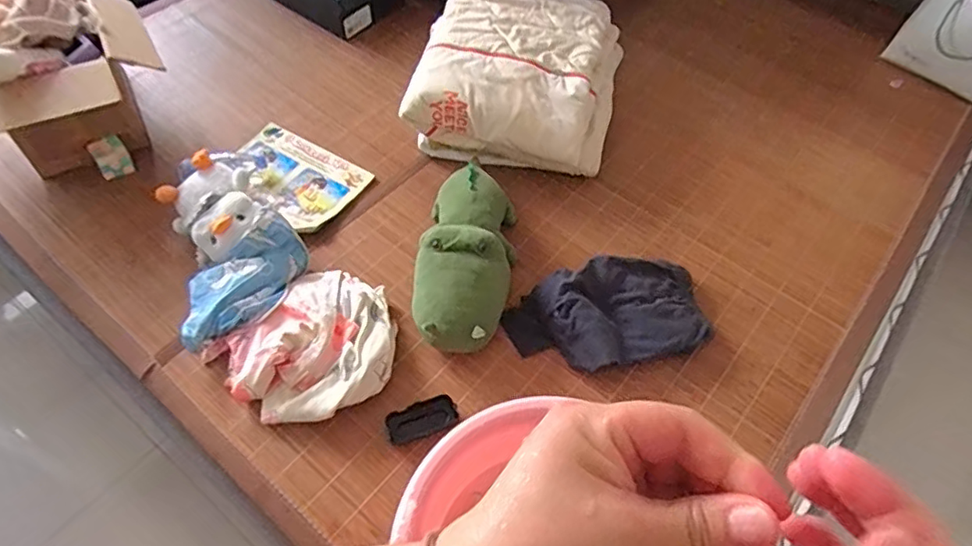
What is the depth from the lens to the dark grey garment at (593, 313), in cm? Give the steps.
Opposite edges: (504, 331), (693, 294)
Real span across the line of sight: about 33.5 cm
Span in pixels = sqrt((693 - 504)^2 + (331 - 294)^2) = 193 px
Focal length: about 600 px
Distance from the camera = focal length * real span / span in pixels = 600 * 33.5 / 193 = 104.1 cm
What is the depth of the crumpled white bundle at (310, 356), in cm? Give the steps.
Opposite edges: (232, 397), (383, 286)
Real span across the line of sight: about 30.6 cm
Span in pixels = sqrt((383 - 232)^2 + (397 - 286)^2) = 187 px
Distance from the camera = focal length * real span / span in pixels = 600 * 30.6 / 187 = 98.2 cm
